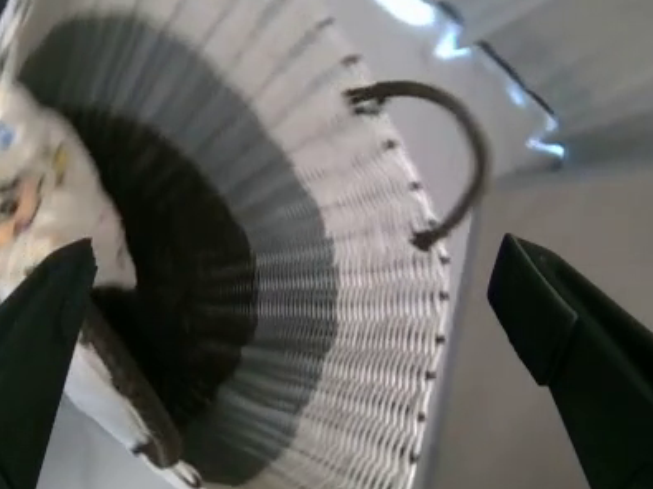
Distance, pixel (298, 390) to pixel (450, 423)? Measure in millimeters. About 591 mm.
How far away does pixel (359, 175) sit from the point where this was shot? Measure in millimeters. About 500 mm.
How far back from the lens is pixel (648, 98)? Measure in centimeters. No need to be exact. About 133 cm.
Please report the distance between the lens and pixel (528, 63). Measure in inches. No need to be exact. About 52 in.
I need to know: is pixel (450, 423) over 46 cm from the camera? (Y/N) Y.
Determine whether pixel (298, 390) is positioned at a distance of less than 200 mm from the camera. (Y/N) N.
